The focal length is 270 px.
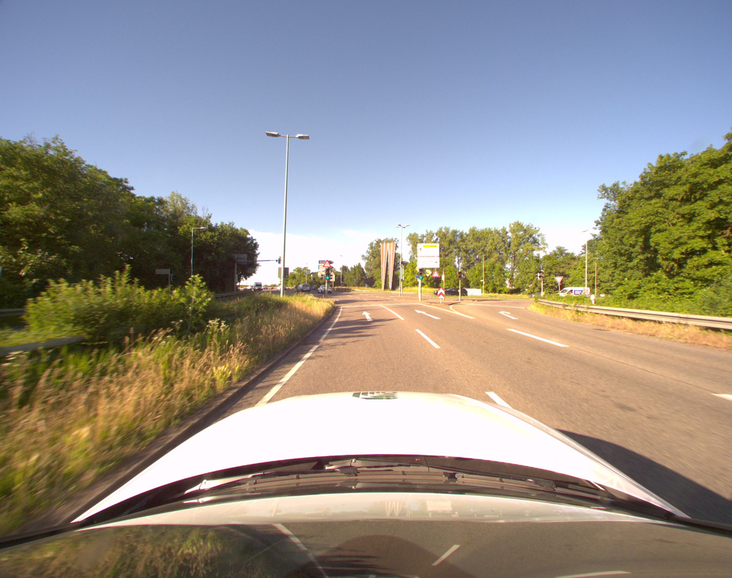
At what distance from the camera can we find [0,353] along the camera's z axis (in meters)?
3.14

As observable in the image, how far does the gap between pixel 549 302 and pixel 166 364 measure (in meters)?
19.2

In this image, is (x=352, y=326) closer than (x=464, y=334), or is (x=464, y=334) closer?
(x=464, y=334)

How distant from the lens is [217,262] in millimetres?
35447

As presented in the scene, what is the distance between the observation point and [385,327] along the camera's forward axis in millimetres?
10434

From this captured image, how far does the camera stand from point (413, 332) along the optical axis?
29.9ft

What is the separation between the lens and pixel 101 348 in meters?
4.30

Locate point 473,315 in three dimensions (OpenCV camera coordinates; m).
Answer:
(5.43, 1.44, 14.48)

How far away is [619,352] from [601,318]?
5823 millimetres

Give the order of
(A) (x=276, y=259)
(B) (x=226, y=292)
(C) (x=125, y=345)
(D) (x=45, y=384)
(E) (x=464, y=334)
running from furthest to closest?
(B) (x=226, y=292) → (A) (x=276, y=259) → (E) (x=464, y=334) → (C) (x=125, y=345) → (D) (x=45, y=384)

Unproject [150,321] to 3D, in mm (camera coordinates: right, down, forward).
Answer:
(-4225, 651, 5255)

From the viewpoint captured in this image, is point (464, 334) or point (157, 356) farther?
point (464, 334)

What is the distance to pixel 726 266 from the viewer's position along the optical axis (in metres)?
15.4

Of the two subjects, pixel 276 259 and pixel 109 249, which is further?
pixel 276 259

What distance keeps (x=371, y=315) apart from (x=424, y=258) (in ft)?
49.5

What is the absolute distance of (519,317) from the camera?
45.1ft

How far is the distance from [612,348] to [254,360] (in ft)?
27.7

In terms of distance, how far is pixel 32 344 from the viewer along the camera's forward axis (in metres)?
3.46

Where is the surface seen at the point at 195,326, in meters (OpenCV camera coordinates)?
(-3.89, 0.87, 6.07)

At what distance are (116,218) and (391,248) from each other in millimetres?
55245

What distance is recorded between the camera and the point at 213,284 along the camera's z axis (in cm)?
4600

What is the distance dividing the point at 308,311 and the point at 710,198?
21718mm

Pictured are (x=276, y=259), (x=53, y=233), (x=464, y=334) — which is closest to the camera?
(x=464, y=334)
